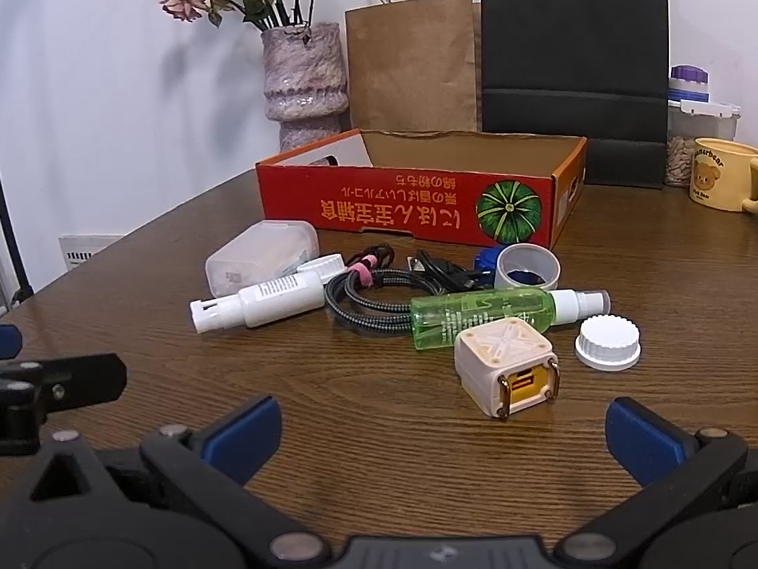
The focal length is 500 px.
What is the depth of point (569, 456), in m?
0.224
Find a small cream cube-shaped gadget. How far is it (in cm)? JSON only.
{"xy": [505, 362], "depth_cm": 24.2}
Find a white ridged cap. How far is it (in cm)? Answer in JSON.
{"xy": [605, 344], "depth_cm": 28.1}
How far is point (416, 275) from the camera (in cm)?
37.2
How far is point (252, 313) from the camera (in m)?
0.330
